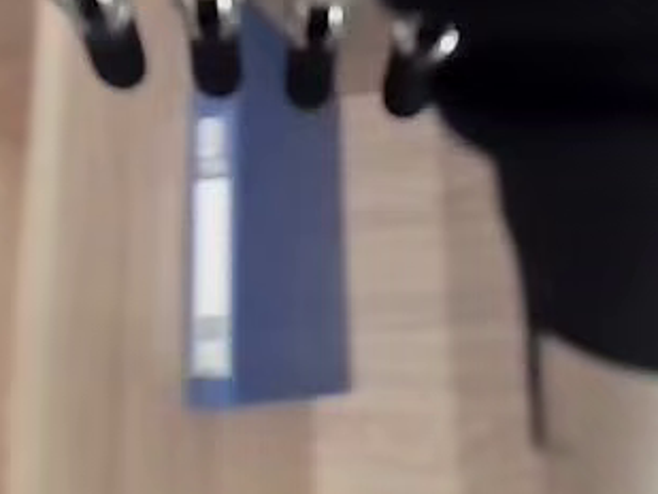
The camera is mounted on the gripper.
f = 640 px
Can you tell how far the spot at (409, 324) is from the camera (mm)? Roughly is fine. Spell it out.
five hundred thirty-four millimetres
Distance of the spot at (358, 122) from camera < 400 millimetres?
no
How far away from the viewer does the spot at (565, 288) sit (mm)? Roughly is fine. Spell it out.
sixty-seven millimetres
